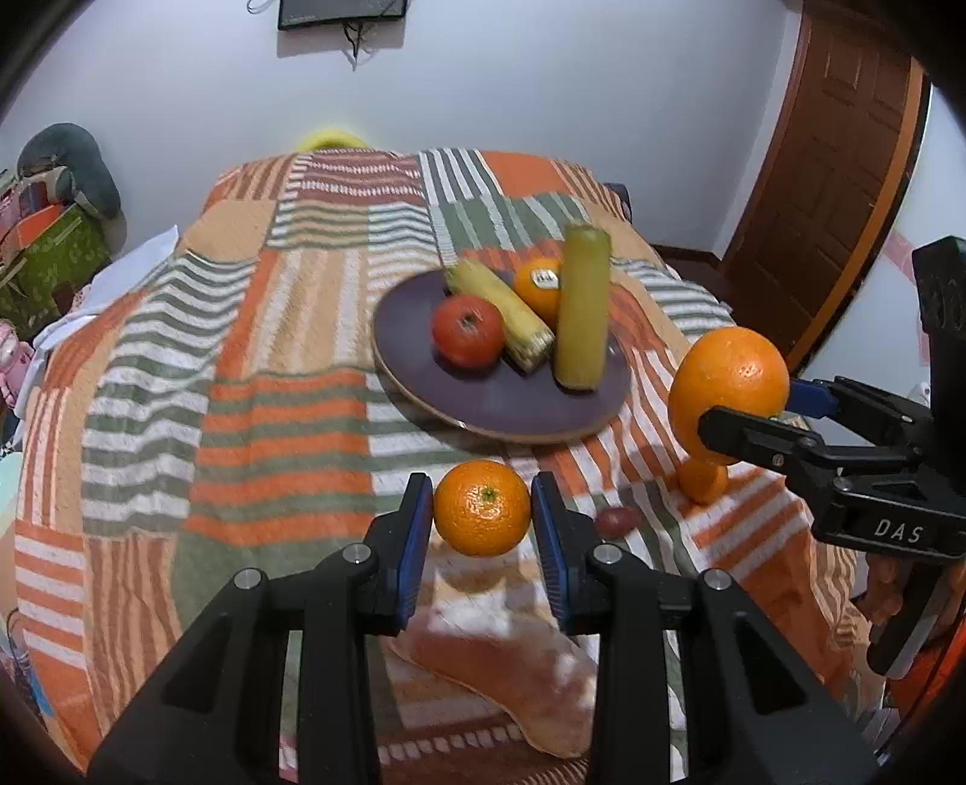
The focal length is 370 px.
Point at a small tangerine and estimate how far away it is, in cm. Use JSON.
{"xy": [482, 508], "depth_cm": 10.9}
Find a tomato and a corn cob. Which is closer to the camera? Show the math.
Tomato: at (468, 331), depth ≈ 22.5 cm
Corn cob: at (508, 311), depth ≈ 25.9 cm
Depths: 22.5 < 25.9
Answer: tomato
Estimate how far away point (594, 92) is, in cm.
104.9
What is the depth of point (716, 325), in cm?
36.1
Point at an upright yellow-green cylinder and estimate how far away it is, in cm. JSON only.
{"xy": [583, 308], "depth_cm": 23.6}
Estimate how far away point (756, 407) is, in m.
0.12
